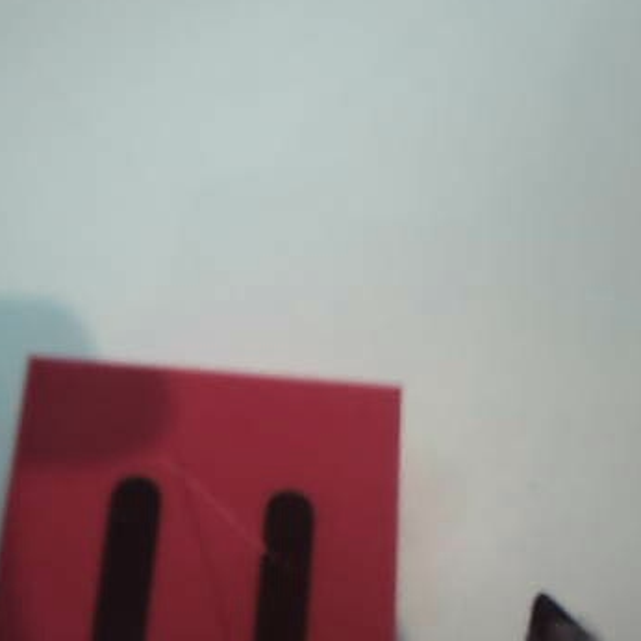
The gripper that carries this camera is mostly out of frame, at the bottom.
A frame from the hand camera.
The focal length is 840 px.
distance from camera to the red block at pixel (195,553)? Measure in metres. 0.105 m
